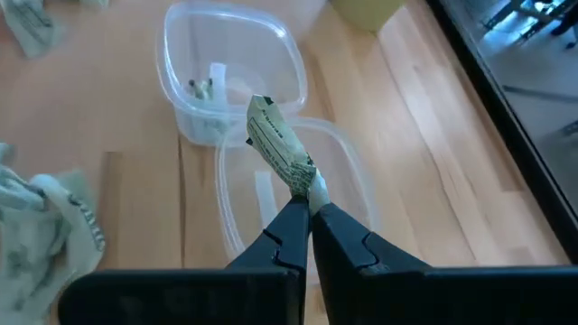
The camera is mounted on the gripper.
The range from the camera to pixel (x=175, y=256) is 0.165 m.
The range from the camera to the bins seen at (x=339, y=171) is 0.235 m.
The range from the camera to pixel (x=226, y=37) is 0.202 m.
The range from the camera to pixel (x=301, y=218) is 0.085 m.
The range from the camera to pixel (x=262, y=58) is 0.217 m.
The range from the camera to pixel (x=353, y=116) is 0.271 m.
